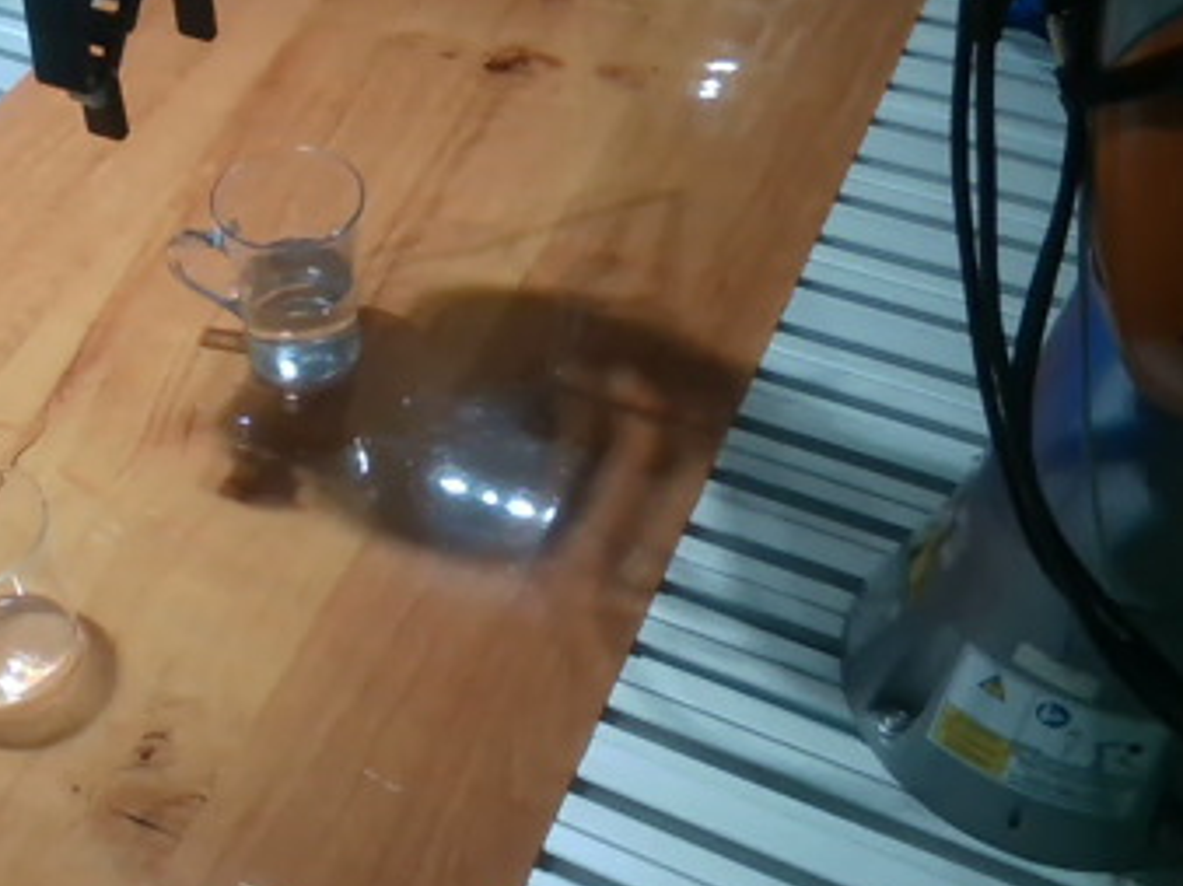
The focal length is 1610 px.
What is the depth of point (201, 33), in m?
0.86
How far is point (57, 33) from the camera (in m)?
0.74
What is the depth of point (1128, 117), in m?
0.50
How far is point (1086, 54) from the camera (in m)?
0.51
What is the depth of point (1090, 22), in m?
0.51
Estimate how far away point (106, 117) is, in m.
0.79
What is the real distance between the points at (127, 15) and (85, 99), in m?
0.05
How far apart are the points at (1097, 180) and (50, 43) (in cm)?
45.4
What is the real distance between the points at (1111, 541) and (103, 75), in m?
0.49
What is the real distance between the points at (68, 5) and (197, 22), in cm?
13.9
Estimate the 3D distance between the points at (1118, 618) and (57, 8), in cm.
52.6
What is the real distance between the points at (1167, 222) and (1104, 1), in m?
0.07
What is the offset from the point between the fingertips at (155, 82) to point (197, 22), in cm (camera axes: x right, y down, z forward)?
2.0, -3.5, 1.7
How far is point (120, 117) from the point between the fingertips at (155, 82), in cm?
5.0
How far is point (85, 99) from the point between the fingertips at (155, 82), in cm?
6.1
